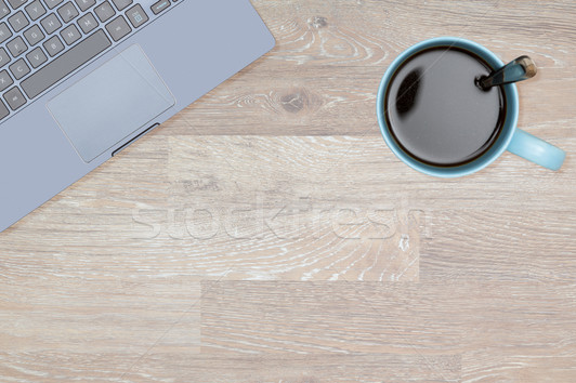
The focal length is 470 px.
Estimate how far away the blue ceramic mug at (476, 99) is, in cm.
49.0
